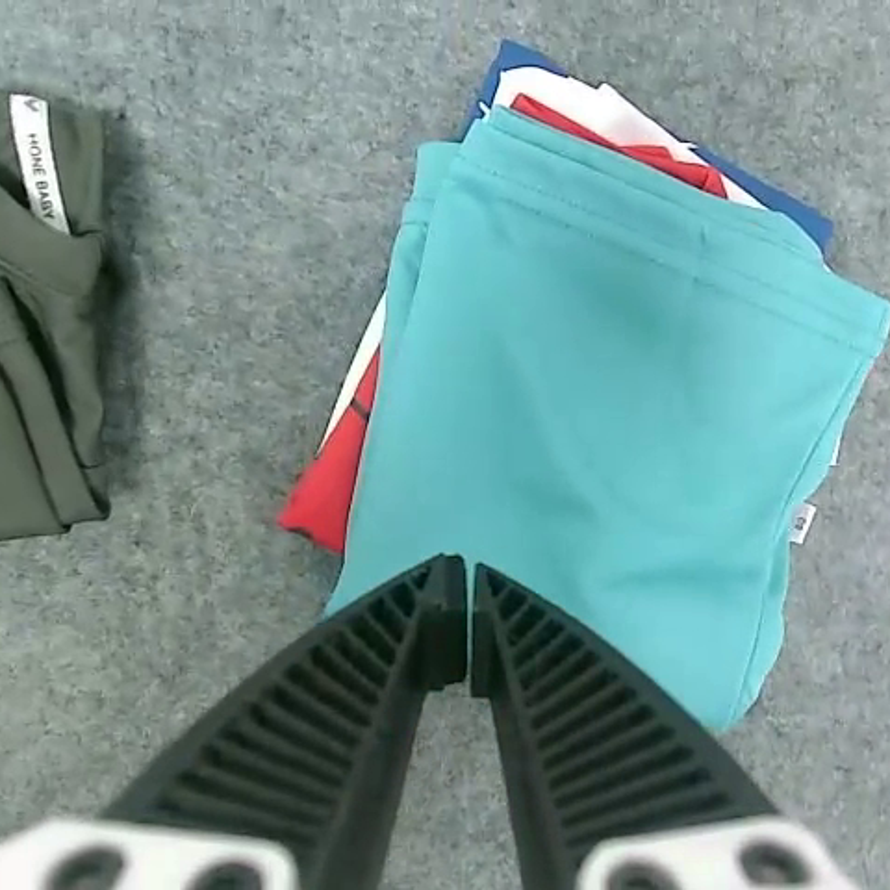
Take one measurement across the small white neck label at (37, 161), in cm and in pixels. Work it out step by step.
Physical size ~ 4.3 cm
Endpoints: (26, 96), (49, 226)
Apparent size = sqrt((49 - 26)**2 + (226 - 96)**2) = 132 px
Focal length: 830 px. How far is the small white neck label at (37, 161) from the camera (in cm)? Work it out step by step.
Distance = focal length * physical size / apparent size = 830 * 4.3 / 132 = 27.0 cm
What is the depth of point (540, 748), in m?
0.093
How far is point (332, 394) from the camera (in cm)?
29.9
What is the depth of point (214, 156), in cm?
28.8
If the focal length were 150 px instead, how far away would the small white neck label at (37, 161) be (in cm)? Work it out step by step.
Distance = focal length * physical size / apparent size = 150 * 4.3 / 132 = 4.9 cm
